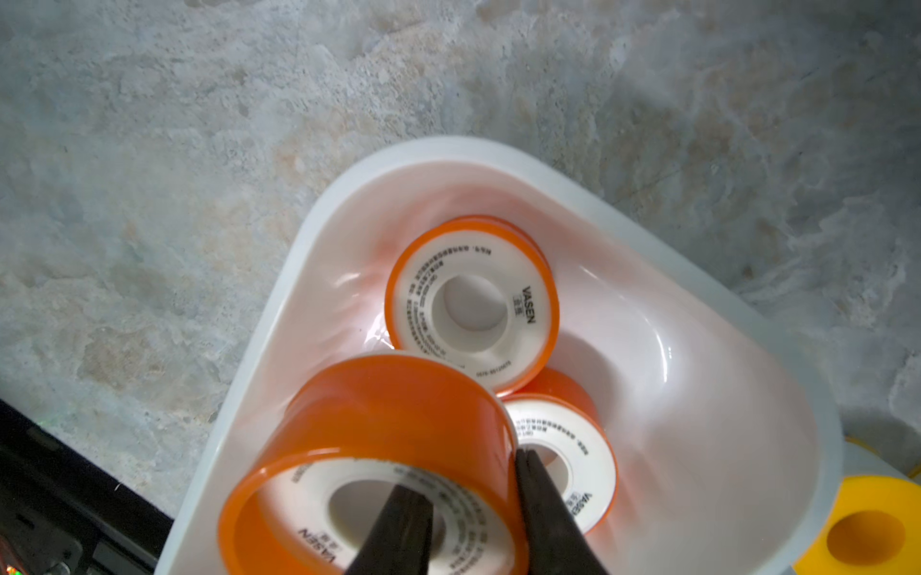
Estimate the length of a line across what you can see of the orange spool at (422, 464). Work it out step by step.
Actual span ≈ 5.5 cm
Edges: (255, 464), (513, 464)
Span in pixels = 513 - 255 = 258 px
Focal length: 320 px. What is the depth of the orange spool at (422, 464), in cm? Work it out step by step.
Depth = focal length · actual span / span in pixels = 320 · 5.5 / 258 = 6.8 cm
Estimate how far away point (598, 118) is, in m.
0.13
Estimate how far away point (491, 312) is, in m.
0.14
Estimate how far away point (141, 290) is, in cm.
17.0
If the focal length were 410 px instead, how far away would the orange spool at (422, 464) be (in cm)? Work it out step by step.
Depth = focal length · actual span / span in pixels = 410 · 5.5 / 258 = 8.7 cm
